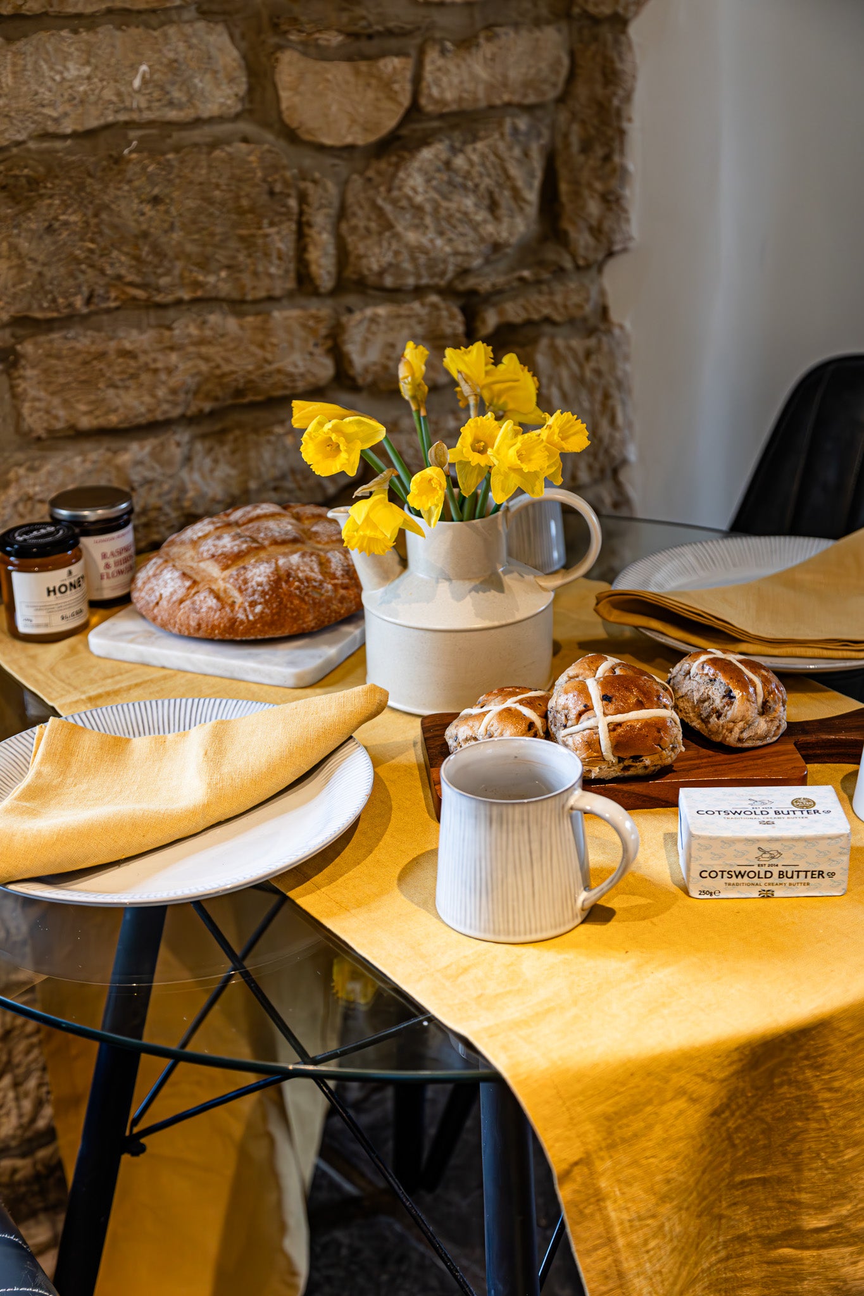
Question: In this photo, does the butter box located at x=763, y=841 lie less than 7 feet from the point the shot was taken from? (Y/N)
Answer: Y

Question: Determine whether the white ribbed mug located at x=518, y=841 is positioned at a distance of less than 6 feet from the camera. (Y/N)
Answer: Y

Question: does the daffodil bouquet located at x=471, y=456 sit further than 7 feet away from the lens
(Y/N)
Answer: N

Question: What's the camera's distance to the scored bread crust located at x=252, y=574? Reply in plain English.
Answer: About 4.7 feet.

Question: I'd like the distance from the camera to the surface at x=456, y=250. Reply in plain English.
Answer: The camera is 5.9 feet from the surface at x=456, y=250.

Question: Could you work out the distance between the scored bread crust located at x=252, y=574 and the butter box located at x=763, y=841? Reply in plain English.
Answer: The distance is about 1.7 feet.

